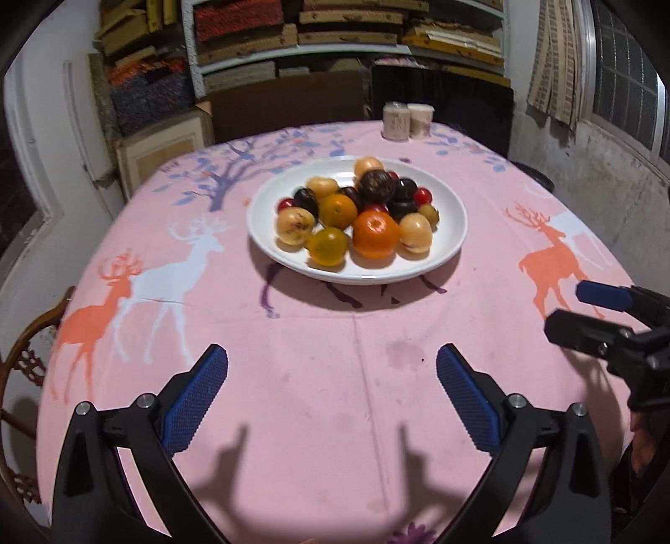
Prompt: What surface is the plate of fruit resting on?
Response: A table with a pink tablecloth

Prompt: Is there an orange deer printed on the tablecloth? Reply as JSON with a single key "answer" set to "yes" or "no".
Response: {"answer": "yes"}

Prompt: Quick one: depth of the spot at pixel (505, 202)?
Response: 34.4 centimeters

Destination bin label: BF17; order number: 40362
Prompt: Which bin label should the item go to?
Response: BF17

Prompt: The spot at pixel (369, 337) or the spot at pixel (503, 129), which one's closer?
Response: The spot at pixel (369, 337)

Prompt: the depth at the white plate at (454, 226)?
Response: 26.6 centimeters

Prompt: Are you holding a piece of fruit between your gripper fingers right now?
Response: No, the gripper is empty

